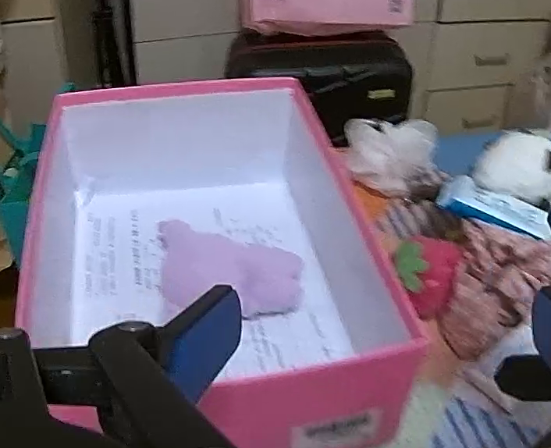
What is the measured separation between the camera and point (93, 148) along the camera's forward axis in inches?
19.16

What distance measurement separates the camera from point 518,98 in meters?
1.42

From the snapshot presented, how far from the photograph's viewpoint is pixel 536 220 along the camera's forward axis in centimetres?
45.3

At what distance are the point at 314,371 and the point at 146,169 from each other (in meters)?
0.30

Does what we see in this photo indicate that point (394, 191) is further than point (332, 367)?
Yes

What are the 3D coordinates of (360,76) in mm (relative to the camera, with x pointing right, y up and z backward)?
(154, 273, -1049)

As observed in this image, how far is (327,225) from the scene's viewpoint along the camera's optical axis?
42.4cm

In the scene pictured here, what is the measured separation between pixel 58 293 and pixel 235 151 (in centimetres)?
20.8

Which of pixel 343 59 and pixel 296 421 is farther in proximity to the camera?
pixel 343 59

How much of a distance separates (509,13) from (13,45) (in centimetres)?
119.7

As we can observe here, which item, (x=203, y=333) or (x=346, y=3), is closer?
(x=203, y=333)

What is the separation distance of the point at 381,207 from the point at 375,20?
64.3 cm

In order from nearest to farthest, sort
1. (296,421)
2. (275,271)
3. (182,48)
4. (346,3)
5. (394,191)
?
1. (296,421)
2. (275,271)
3. (394,191)
4. (346,3)
5. (182,48)

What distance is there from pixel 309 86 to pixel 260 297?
27.86 inches

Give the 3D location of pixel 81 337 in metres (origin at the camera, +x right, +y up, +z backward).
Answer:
(-0.141, -0.083, -0.400)

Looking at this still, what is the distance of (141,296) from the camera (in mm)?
436

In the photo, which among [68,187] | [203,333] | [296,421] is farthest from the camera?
[68,187]

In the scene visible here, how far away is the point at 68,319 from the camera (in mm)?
397

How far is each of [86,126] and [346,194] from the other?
9.35 inches

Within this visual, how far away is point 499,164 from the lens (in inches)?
19.32

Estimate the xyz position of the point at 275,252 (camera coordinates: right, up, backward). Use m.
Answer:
(0.000, -0.021, -0.432)

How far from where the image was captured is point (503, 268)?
402mm

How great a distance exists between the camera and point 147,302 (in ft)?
1.42
